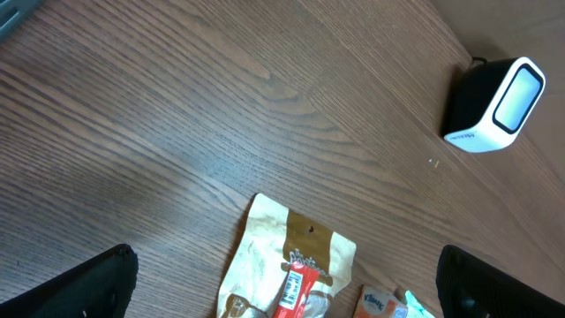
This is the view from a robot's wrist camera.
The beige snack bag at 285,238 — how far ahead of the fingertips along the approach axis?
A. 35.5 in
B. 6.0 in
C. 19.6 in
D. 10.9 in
B

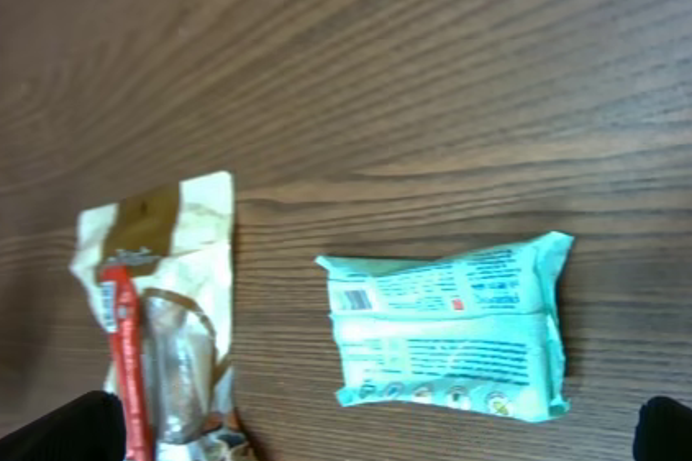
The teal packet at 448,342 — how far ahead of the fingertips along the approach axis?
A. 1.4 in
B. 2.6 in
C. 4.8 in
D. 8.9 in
C

